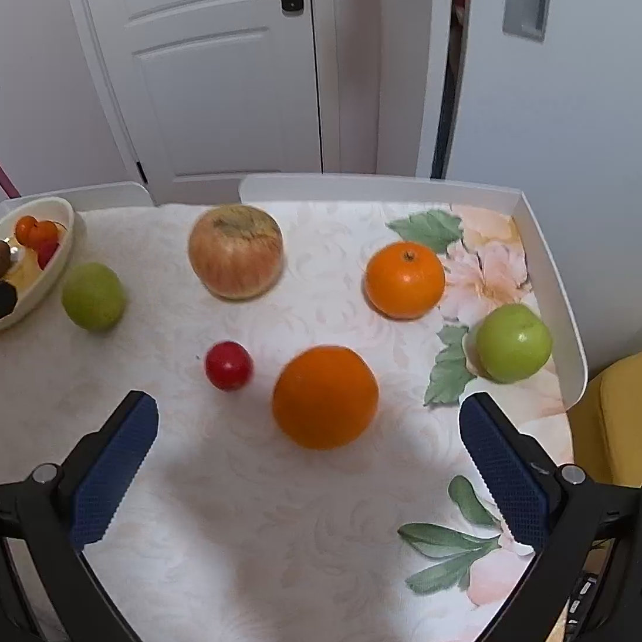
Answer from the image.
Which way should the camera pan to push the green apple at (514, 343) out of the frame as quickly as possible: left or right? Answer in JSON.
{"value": "left"}
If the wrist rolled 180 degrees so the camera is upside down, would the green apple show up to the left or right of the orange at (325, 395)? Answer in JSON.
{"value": "left"}
